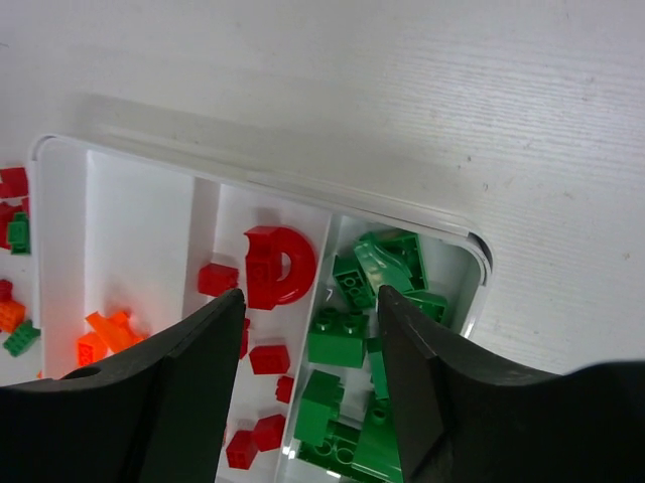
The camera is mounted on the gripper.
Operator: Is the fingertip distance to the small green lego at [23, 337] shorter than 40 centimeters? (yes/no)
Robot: Yes
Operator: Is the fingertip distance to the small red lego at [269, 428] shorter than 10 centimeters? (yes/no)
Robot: No
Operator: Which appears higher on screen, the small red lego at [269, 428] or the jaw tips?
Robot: The jaw tips
